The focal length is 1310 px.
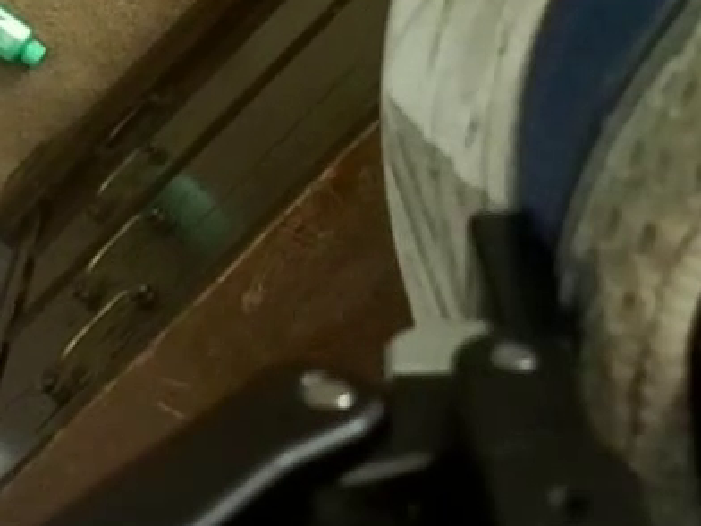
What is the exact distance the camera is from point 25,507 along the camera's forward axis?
0.548 metres

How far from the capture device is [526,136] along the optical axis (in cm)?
15.5

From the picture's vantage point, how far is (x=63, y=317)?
777mm

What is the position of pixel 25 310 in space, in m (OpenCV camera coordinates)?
(-0.211, 0.030, 0.859)

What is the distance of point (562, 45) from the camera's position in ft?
0.497

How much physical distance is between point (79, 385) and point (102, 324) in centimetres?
7.0

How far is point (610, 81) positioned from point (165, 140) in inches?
32.44

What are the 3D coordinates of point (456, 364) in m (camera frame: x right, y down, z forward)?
(0.010, 0.010, 0.128)

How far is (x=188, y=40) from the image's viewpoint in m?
1.156

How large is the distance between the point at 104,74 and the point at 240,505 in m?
1.193

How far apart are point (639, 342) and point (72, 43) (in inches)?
46.10

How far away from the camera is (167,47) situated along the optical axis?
1187 millimetres

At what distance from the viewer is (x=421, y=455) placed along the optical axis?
4.84 inches

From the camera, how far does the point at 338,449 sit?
0.119 metres

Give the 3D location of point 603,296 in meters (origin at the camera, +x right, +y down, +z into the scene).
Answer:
(0.027, 0.003, 0.139)

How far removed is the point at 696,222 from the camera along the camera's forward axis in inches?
5.22

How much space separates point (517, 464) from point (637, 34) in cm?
5.5
